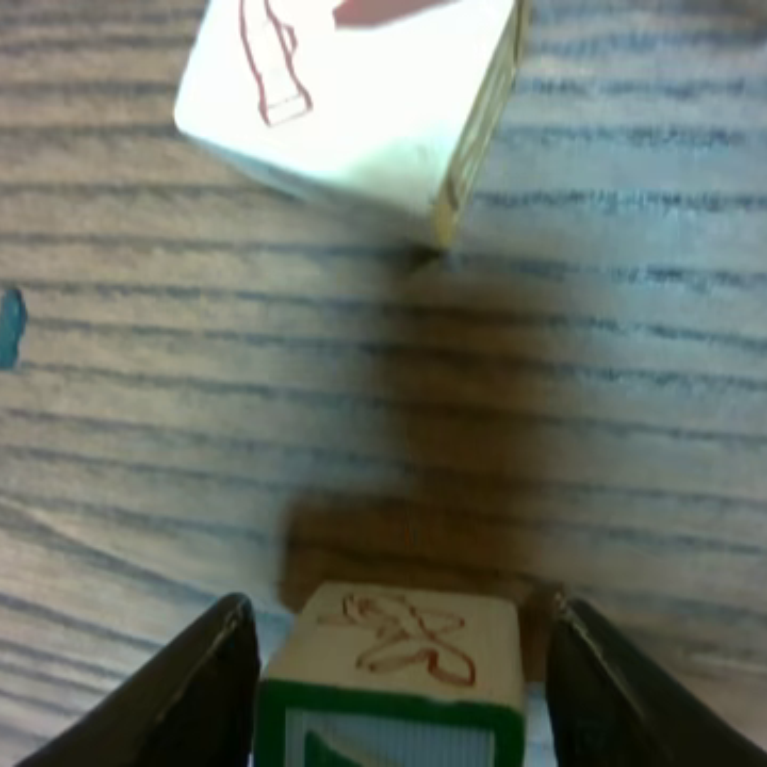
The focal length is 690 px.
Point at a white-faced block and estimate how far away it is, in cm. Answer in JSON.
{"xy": [393, 680], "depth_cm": 7.7}
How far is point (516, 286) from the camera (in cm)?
9.9
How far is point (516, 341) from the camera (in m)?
0.10
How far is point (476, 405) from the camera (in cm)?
10.1
